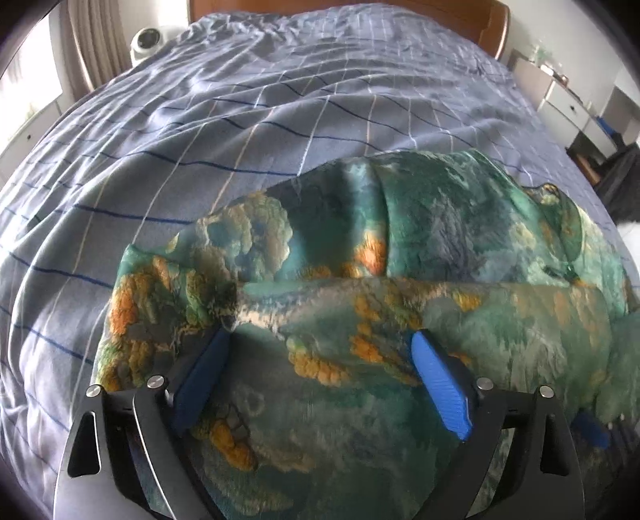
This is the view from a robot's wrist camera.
If I'm looking through this camera, how far away is the surface at (499, 221)? 0.141 m
Depth estimate for the surface at (300, 199), please. 0.125 m
Figure out whether the surface at (249, 336) or the surface at (492, 136) is nearer the camera. the surface at (249, 336)
How far does the camera sit from the surface at (347, 257)? 0.108 m
